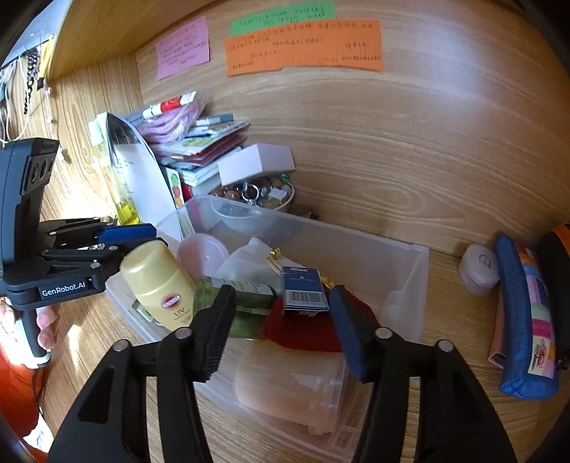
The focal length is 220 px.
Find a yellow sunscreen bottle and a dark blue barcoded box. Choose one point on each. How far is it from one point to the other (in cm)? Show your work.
Yellow sunscreen bottle: pixel (160, 285), depth ≈ 13.8 cm
Dark blue barcoded box: pixel (304, 292), depth ≈ 13.4 cm
Gap in the image plane ≈ 10.1 cm
Depth gap = 13.8 - 13.4 = 0.4 cm
Total distance = √(gap in the image plane² + depth gap²) = √(10.1² + 0.4²) = 10.1 cm
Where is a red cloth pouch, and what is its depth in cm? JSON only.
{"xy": [302, 327], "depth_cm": 11.7}
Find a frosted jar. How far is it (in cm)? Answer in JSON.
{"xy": [292, 384], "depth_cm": 10.1}
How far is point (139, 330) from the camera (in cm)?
19.2
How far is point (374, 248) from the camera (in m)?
0.17
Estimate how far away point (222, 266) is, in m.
0.18
